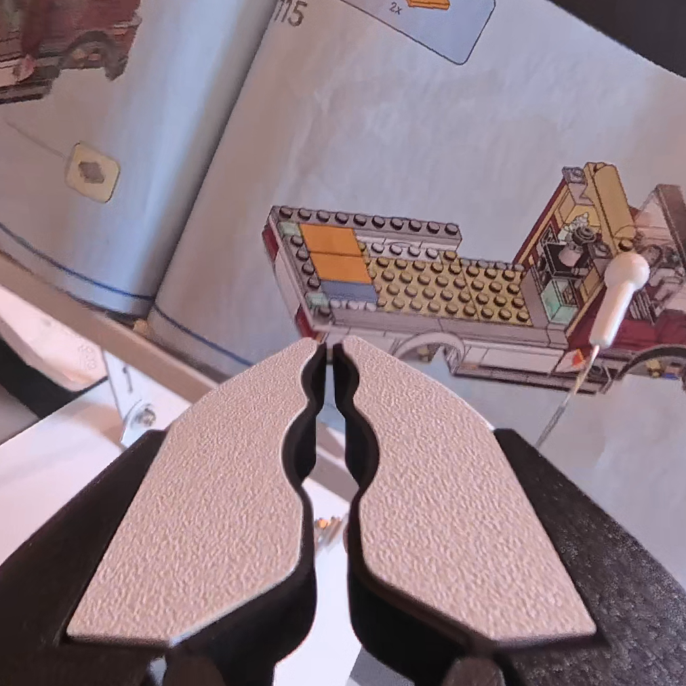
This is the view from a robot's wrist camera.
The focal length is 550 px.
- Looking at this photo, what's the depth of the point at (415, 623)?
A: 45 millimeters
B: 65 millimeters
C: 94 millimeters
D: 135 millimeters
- B
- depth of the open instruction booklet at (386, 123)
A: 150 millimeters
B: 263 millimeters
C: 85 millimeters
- A
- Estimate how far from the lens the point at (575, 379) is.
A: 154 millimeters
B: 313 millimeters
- A
